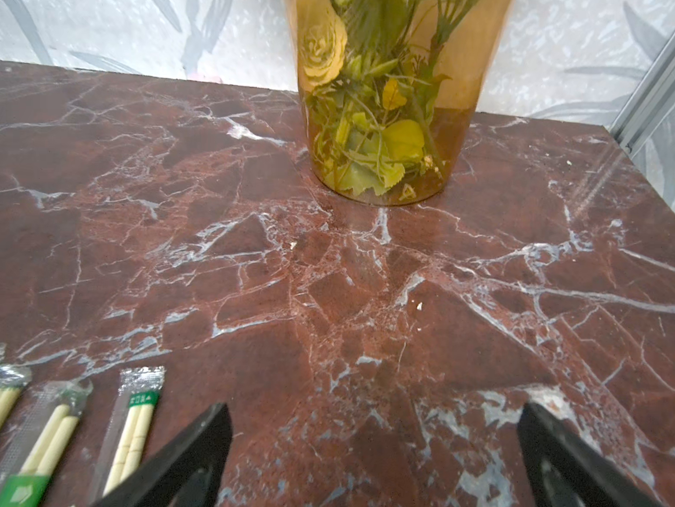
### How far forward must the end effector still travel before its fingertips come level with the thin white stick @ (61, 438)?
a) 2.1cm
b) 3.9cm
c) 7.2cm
a

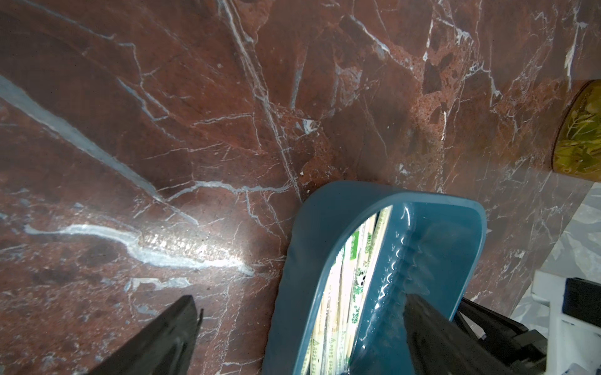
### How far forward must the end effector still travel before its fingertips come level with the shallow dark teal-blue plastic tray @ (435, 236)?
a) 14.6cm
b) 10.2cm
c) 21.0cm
b

